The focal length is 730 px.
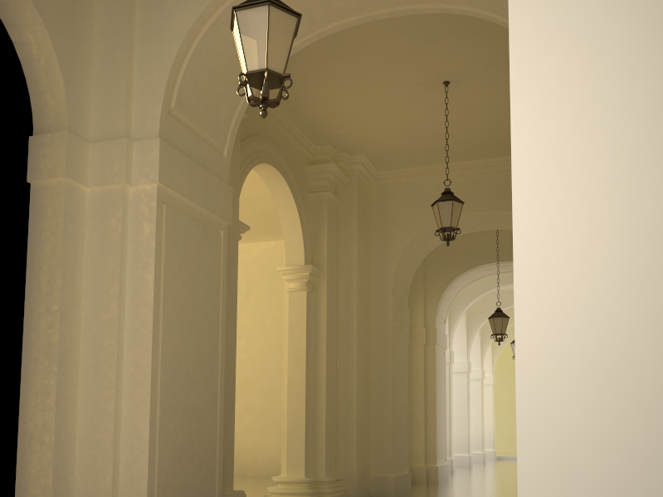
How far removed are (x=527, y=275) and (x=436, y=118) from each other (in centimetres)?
1199

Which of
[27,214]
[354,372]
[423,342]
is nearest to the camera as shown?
[27,214]

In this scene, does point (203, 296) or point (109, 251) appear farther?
point (203, 296)

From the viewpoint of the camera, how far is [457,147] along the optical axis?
14.0 m

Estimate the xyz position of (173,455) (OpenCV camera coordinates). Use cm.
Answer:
(-149, 194, 664)

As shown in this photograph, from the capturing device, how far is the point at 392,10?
7951 millimetres

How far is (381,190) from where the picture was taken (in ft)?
50.4

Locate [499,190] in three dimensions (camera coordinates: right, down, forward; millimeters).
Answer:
(3272, -1106, 14540)

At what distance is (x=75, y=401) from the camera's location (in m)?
6.48

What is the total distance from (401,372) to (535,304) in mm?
14300

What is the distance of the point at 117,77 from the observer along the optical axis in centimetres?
718

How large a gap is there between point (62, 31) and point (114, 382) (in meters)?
3.23

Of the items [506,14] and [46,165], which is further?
[506,14]

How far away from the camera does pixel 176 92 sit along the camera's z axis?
23.8 ft

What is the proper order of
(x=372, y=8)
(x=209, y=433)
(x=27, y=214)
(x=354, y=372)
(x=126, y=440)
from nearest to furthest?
(x=126, y=440), (x=27, y=214), (x=209, y=433), (x=372, y=8), (x=354, y=372)

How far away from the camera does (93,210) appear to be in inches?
273

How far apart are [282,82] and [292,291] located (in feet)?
28.0

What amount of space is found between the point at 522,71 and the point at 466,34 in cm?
955

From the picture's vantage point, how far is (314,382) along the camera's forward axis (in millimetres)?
12993

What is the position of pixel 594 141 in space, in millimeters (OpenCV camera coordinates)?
(387, -155, 1108)

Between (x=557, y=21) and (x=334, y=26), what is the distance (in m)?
7.25

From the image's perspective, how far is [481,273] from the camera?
19.6m

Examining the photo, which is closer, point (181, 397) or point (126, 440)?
point (126, 440)
